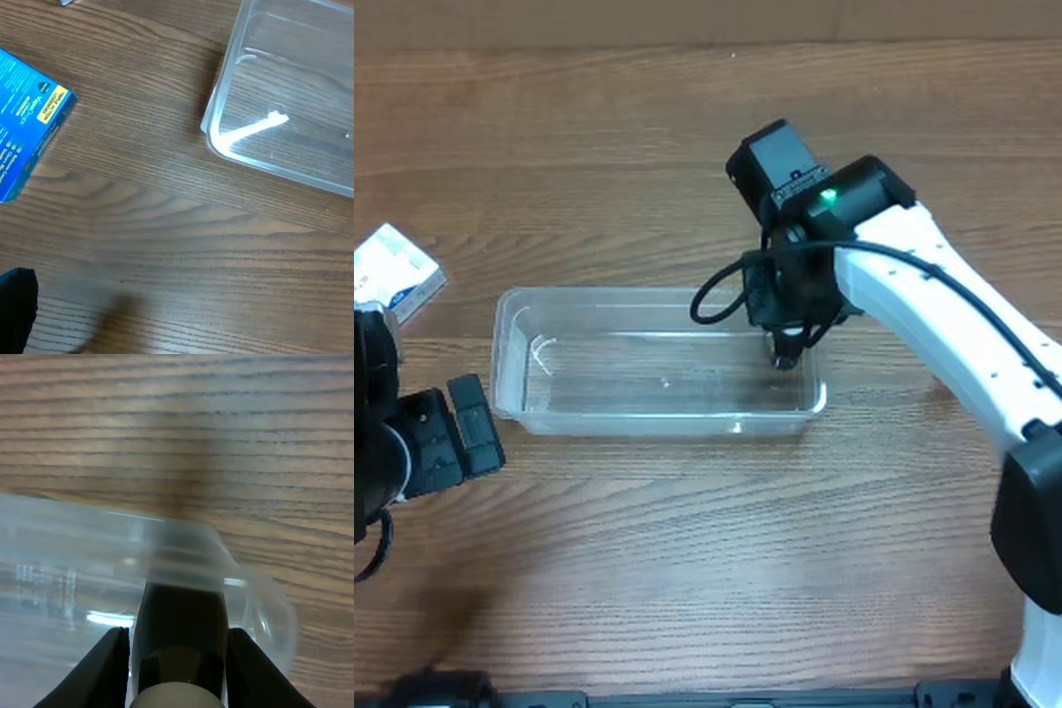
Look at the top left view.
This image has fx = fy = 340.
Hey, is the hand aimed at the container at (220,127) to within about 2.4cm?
no

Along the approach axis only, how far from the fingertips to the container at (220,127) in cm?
24.6

